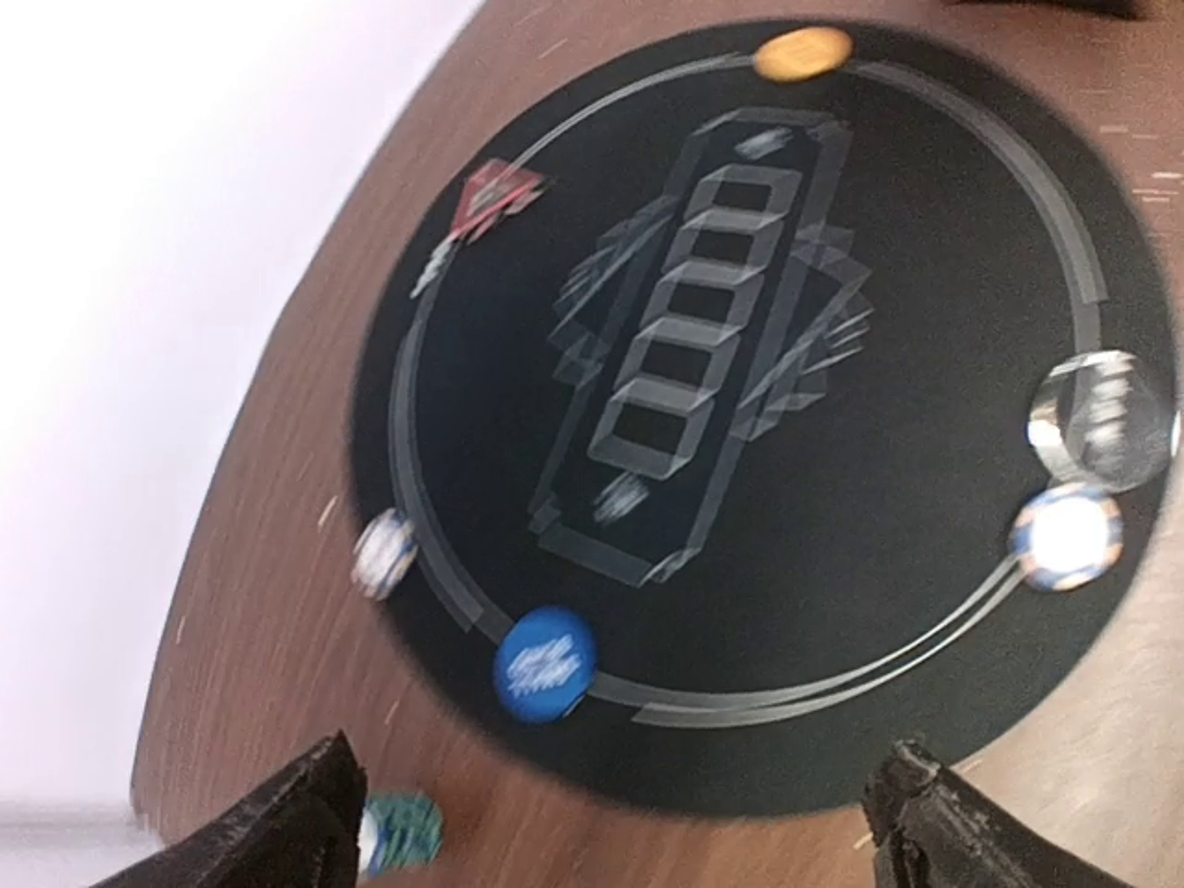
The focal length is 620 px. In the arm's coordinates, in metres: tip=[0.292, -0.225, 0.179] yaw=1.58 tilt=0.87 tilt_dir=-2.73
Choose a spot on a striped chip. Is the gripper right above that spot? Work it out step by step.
Striped chip: pixel (1068, 537)
Going straight down, the gripper lands at: (787, 721)
Offset right in the picture: about 0.122 m
Offset up in the picture: about 0.060 m
Picture right, in the arm's axes = (cos(yaw), sin(yaw)) = (cos(1.58), sin(1.58)) = (-0.009, 1.000)
Picture up, in the arm's axes = (-sin(yaw), cos(yaw)) = (-1.000, -0.009)
Move = offset right * picture right + offset up * picture up = 0.122 * (-0.009, 1.000) + 0.060 * (-1.000, -0.009) = (-0.061, 0.121) m
Target = tip + move = (0.292, -0.225) + (-0.061, 0.121) = (0.231, -0.104) m
Length of the move = sqrt((-0.061)^2 + 0.121^2) = 0.136 m
Lined up (within 0.02 m)? 0.136 >= 0.02, so no
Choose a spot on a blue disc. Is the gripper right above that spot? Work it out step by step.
Blue disc: pixel (546, 661)
Going straight down, the gripper lands at: (787, 721)
Offset right in the picture: about -0.109 m
Offset up in the picture: about 0.029 m
Picture right, in the arm's axes = (cos(yaw), sin(yaw)) = (cos(1.58), sin(1.58)) = (-0.009, 1.000)
Picture up, in the arm's axes = (-sin(yaw), cos(yaw)) = (-1.000, -0.009)
Move = offset right * picture right + offset up * picture up = -0.109 * (-0.009, 1.000) + 0.029 * (-1.000, -0.009) = (-0.028, -0.109) m
Target = tip + move = (0.292, -0.225) + (-0.028, -0.109) = (0.264, -0.334) m
Length of the move = sqrt((-0.028)^2 + (-0.109)^2) = 0.113 m
Lined up (within 0.02 m)? 0.113 >= 0.02, so no
